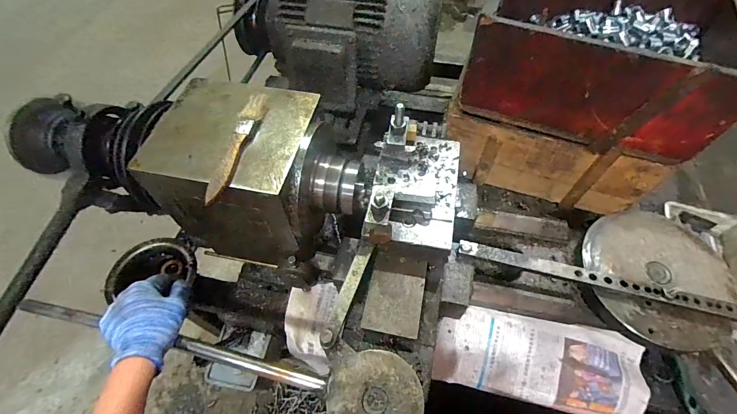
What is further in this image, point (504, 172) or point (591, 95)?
point (504, 172)

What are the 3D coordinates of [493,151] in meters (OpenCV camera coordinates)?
(0.227, -0.101, 0.639)

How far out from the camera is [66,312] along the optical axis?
18.28 inches

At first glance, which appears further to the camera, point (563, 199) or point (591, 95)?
point (563, 199)

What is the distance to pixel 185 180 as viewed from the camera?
1.226ft

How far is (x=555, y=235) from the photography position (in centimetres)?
52.8

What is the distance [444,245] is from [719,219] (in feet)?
1.902

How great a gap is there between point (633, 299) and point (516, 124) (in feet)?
0.976

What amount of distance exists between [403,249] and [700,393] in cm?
49.5

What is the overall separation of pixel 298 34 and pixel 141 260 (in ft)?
1.524

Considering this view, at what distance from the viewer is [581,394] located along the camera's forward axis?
1.685ft

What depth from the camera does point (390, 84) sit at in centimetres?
66.5

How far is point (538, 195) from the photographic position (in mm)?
691

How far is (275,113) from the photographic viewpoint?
418mm

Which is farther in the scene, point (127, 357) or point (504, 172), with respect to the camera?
point (504, 172)

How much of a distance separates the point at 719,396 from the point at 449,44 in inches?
37.13

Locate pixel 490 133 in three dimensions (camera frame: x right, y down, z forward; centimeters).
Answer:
(21.1, -12.7, 61.1)

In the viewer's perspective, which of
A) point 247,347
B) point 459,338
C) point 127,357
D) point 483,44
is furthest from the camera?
point 247,347

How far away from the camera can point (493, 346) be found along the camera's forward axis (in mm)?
534

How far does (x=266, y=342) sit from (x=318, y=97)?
0.433m

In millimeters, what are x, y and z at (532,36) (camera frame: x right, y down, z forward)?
(212, -221, 456)

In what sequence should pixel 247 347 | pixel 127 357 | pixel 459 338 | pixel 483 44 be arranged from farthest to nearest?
1. pixel 247 347
2. pixel 459 338
3. pixel 483 44
4. pixel 127 357

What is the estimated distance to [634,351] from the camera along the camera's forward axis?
53.0 cm
